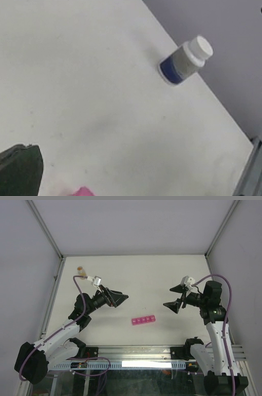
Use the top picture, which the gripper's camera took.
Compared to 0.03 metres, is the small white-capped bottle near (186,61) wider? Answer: yes
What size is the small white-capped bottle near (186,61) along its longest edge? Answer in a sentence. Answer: It measures roughly 0.095 metres.
